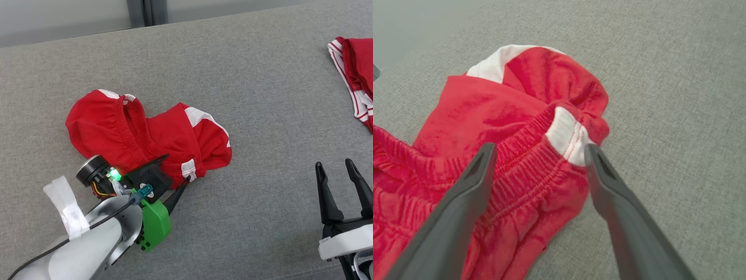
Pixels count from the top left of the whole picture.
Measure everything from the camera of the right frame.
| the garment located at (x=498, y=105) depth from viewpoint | 144 millimetres |
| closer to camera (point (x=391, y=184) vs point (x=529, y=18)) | point (x=391, y=184) |
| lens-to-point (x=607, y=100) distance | 186 millimetres |
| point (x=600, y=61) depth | 213 millimetres |
